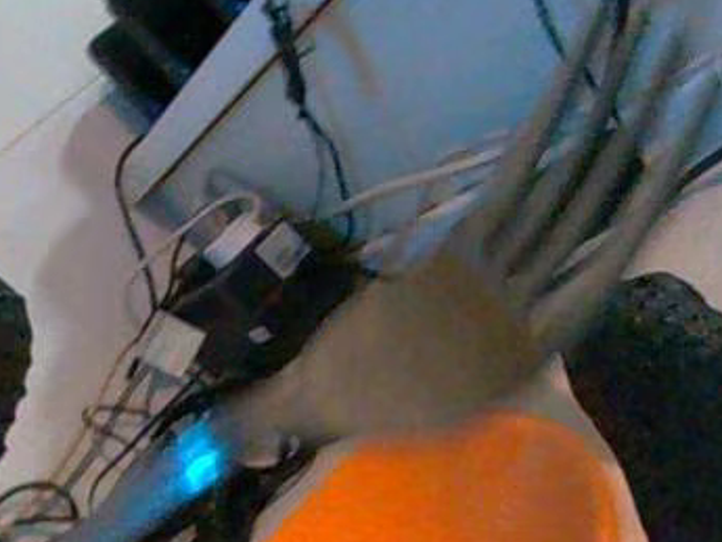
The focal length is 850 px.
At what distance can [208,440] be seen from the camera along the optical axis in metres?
0.13

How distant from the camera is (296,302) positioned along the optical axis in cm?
66.6

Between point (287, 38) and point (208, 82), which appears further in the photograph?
point (208, 82)

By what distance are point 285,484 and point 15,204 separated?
0.45m

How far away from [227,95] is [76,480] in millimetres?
397

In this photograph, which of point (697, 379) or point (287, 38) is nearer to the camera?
point (697, 379)

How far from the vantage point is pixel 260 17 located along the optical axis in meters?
0.56

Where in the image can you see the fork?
[419, 354]

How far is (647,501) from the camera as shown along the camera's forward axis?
0.09 metres

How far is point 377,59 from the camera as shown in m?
0.56

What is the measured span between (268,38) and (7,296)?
1.714 ft

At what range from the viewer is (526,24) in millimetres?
473

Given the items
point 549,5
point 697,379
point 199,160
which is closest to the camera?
point 697,379

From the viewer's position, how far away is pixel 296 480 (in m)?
0.53

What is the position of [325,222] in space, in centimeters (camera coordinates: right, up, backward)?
(-3.3, 4.3, -71.6)

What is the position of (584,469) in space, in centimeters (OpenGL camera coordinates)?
(5.1, -4.5, -20.3)

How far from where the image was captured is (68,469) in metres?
0.78

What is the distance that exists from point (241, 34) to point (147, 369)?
392mm
